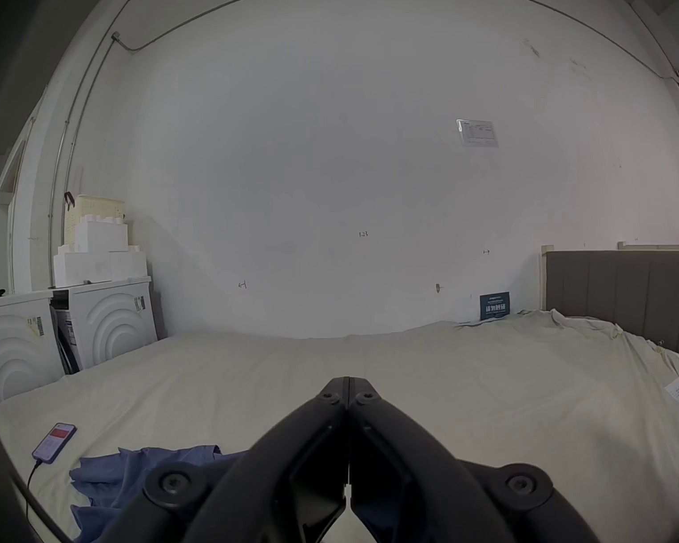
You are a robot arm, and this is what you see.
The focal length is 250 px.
The distance between the lens and pixel <540, 143> is 40.6in.
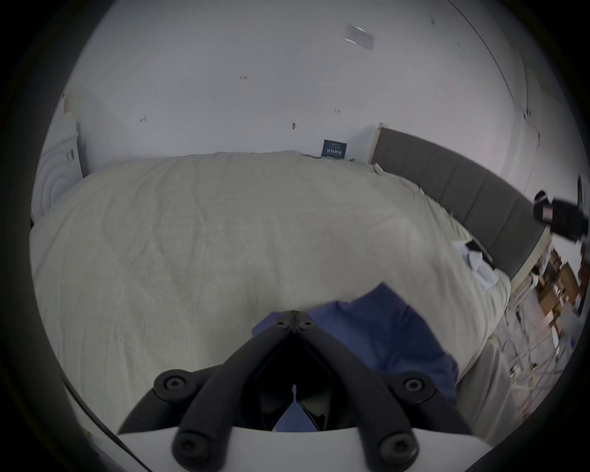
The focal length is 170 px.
The distance between the lens and pixel <189, 139> is 32.6in.
